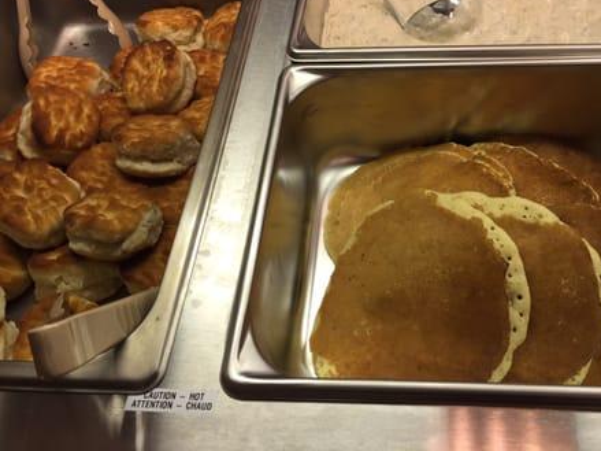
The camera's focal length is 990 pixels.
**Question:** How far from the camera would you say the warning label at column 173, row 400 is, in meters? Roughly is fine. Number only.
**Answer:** 0.62

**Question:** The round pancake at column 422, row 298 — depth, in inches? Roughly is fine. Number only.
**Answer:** 27

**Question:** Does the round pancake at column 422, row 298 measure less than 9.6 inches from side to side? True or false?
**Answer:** True.

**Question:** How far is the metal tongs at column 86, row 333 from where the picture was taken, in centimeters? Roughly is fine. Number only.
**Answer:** 60

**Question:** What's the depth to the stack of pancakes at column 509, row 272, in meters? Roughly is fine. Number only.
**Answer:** 0.68

